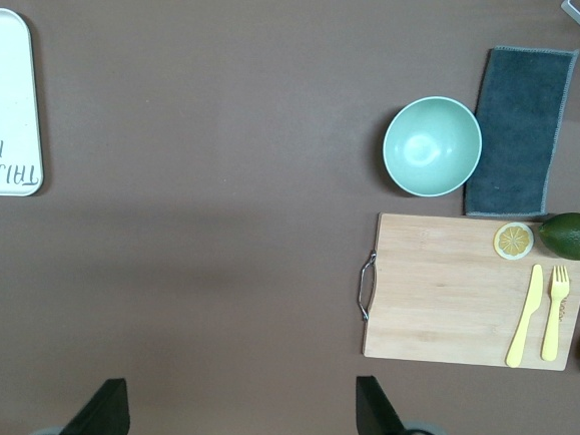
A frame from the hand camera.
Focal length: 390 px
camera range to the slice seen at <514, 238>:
58.3 cm
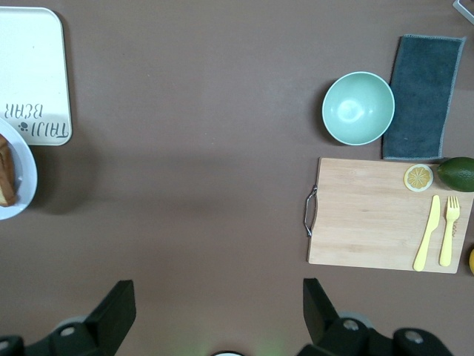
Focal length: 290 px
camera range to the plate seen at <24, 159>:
54.2 cm
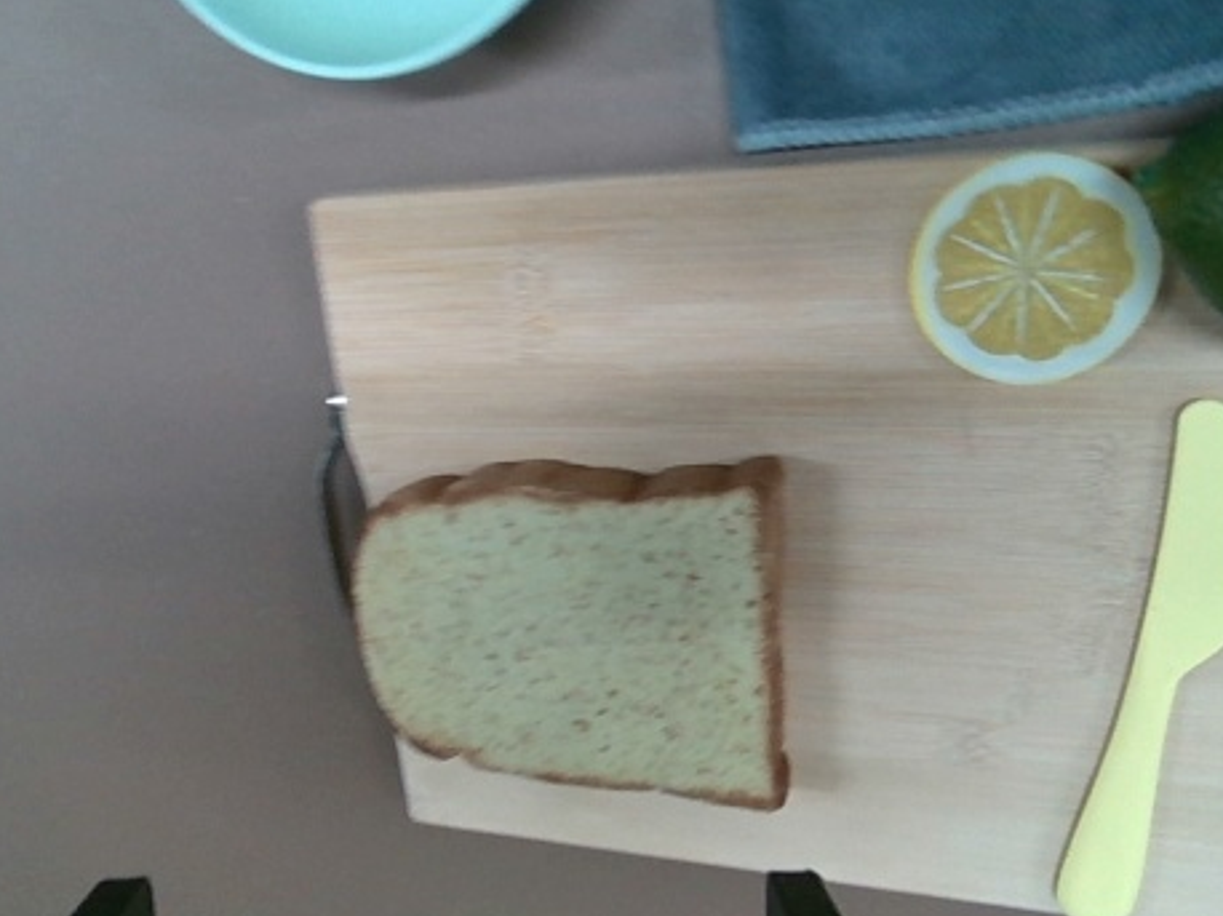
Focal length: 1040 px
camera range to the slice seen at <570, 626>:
32.9 cm
